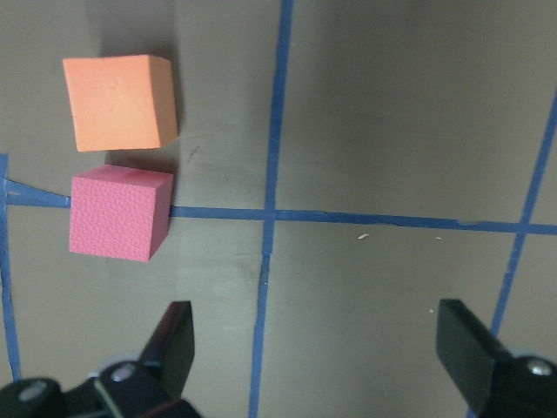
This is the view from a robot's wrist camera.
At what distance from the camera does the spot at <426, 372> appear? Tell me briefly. Roughly 43.2 centimeters.
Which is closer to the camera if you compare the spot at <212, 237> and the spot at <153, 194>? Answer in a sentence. The nearer one is the spot at <153, 194>.
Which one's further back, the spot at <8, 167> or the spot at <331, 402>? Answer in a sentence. That would be the spot at <331, 402>.
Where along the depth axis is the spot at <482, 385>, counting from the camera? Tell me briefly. Estimated at 11.0 centimeters.
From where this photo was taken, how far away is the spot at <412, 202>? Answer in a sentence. I'd estimate 37.3 centimeters.
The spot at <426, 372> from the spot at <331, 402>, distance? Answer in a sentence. I'd say 10.6 centimeters.
